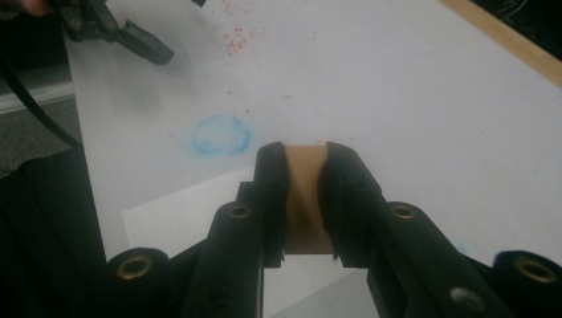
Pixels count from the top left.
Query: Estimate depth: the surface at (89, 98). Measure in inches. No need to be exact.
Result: Approx. 10 inches.
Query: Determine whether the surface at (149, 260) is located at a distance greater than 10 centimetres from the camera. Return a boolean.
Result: False
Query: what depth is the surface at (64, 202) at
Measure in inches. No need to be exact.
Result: Approx. 11 inches.
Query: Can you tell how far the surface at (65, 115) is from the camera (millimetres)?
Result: Approx. 966 millimetres.
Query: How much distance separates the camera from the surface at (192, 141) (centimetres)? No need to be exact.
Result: Approx. 24 centimetres.
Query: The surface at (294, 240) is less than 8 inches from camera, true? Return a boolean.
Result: True
